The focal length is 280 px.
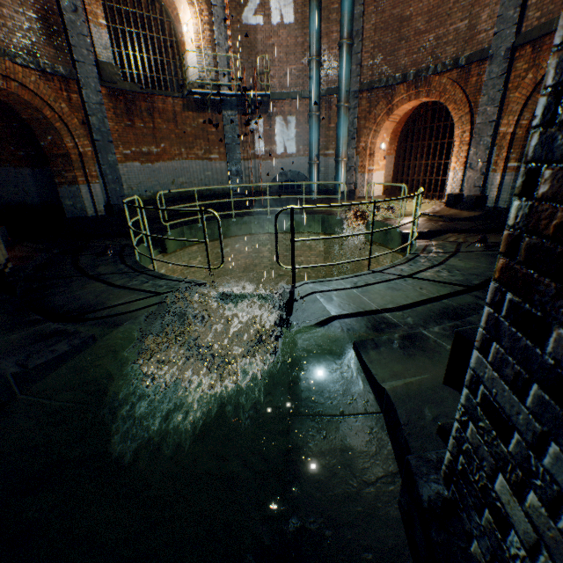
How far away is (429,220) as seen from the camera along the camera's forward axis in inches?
365

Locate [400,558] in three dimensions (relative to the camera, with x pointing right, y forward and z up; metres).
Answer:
(0.59, 1.38, -1.36)

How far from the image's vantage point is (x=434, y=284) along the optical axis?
4.41 metres

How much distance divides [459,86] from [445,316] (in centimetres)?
1003

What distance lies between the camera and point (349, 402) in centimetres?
233

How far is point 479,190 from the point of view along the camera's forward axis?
9305 mm

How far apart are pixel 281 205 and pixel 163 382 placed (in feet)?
38.1

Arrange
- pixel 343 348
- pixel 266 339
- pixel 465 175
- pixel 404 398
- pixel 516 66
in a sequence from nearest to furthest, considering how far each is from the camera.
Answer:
1. pixel 404 398
2. pixel 343 348
3. pixel 266 339
4. pixel 516 66
5. pixel 465 175

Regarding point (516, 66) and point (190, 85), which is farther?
point (190, 85)

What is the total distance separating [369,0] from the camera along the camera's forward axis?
10.8m

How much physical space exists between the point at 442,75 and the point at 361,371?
39.3ft

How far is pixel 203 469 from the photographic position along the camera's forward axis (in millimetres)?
2018

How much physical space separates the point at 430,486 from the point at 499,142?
35.1 ft

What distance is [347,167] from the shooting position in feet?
43.0

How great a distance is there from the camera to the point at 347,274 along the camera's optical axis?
456 inches

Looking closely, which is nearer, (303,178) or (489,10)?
(489,10)

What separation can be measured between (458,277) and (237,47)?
13347 millimetres

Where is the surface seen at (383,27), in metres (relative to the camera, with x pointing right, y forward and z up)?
(3.94, 10.82, 9.76)

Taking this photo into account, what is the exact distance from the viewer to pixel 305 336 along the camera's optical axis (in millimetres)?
3307

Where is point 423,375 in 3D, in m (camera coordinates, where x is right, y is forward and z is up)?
(1.15, 2.28, -0.76)

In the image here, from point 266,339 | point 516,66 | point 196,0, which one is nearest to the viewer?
point 266,339

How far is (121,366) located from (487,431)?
3.08 m

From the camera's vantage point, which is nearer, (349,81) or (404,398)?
(404,398)
